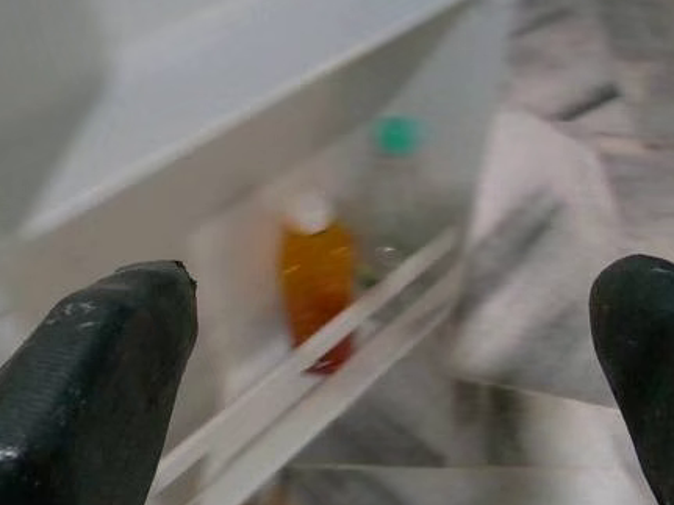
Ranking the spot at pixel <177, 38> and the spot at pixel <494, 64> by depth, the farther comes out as the spot at pixel <494, 64>.
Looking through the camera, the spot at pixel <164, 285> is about 9.0 centimeters away.
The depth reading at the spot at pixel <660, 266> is 9.3 centimeters.
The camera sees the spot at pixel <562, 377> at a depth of 91.0 centimeters.
